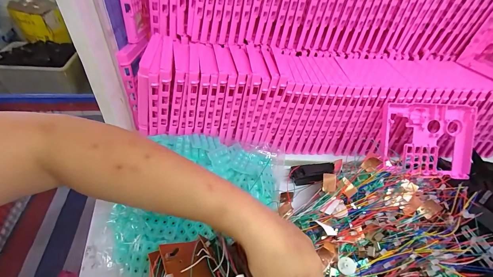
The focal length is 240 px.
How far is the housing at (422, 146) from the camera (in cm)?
44.0
